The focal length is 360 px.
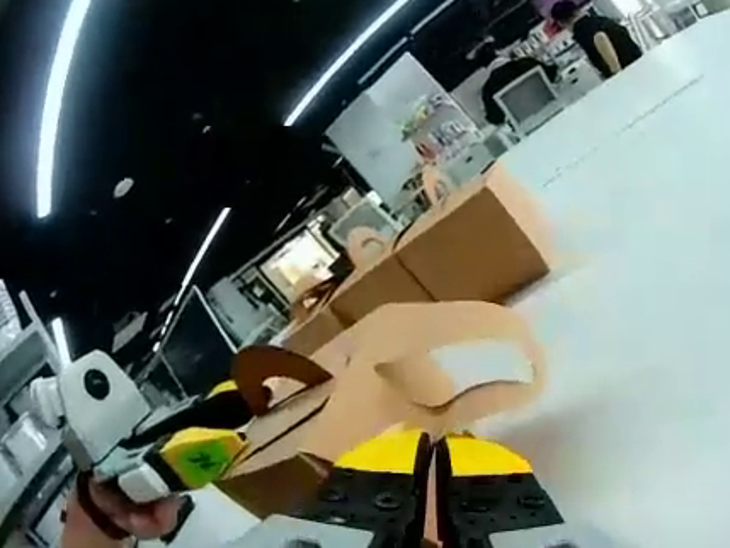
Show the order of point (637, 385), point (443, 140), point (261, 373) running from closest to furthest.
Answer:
point (637, 385) < point (261, 373) < point (443, 140)

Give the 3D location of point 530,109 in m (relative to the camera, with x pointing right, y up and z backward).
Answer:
(1.158, 1.207, -2.210)

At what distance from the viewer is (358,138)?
494.2 cm

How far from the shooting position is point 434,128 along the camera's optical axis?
3.64 meters

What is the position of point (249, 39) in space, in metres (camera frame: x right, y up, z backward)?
(-1.018, 1.827, -2.329)

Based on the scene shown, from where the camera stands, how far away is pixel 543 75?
2.05 metres

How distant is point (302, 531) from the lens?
5.7cm

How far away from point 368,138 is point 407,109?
1.20 m

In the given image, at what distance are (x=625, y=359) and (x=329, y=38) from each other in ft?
12.35

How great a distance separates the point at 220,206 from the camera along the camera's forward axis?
4774 millimetres

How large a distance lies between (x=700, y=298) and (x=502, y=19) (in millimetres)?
6075

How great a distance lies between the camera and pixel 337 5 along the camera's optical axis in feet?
8.40

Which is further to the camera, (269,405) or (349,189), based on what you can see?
(349,189)

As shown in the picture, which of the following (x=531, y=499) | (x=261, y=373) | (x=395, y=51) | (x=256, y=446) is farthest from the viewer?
(x=395, y=51)

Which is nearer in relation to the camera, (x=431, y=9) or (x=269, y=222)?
(x=431, y=9)

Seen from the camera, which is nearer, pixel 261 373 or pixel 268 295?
pixel 261 373

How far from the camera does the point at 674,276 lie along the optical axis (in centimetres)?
13.4

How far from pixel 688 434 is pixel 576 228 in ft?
0.74

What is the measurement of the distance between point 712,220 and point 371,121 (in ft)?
16.71

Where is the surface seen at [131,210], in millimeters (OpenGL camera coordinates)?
(-2471, 622, -3132)

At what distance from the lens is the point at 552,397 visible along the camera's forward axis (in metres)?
0.15

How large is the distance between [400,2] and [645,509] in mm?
4118

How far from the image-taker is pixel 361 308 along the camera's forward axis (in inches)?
13.39
